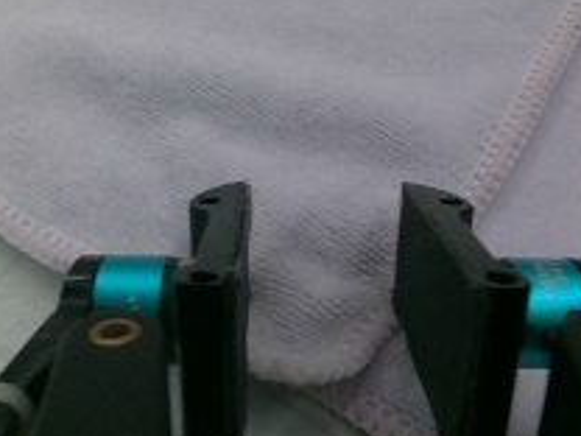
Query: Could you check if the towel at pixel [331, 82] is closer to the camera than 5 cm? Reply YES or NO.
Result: NO
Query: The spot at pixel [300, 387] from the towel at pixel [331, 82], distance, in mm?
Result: Roughly 60 mm
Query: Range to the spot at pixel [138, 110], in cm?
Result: Roughly 11.8 cm
